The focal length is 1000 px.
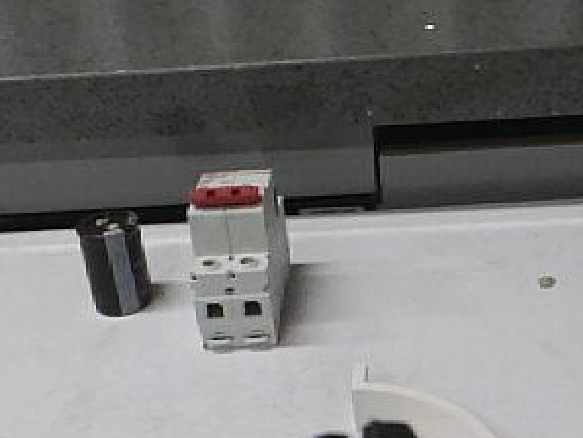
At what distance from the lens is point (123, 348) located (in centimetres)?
48.6

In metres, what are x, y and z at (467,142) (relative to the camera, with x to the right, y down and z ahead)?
(0.101, -0.044, 0.575)

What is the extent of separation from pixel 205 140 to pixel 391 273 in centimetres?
13.3

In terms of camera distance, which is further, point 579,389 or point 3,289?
point 3,289

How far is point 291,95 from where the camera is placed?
0.545 m

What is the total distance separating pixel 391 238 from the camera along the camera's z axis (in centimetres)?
55.6

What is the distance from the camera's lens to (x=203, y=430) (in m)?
0.423

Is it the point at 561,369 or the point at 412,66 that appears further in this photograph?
the point at 412,66

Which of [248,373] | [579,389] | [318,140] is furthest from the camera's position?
[318,140]

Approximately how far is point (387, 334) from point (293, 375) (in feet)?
0.170

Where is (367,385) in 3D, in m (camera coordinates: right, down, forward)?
(0.031, 0.067, 0.404)

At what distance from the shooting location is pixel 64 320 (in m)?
0.516

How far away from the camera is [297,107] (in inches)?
21.58

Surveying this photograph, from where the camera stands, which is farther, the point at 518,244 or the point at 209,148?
the point at 209,148

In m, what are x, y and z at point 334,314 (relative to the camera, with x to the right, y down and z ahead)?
(0.021, 0.047, 0.491)

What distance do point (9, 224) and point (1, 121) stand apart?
0.264 ft

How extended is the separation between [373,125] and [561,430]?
22.3 cm

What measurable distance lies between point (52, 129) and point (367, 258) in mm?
187

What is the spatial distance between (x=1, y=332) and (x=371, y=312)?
0.185m

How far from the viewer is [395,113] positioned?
0.544m

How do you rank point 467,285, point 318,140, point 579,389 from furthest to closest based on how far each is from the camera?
point 318,140 > point 467,285 > point 579,389

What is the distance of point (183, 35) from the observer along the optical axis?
0.599m

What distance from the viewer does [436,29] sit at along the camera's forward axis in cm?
56.3
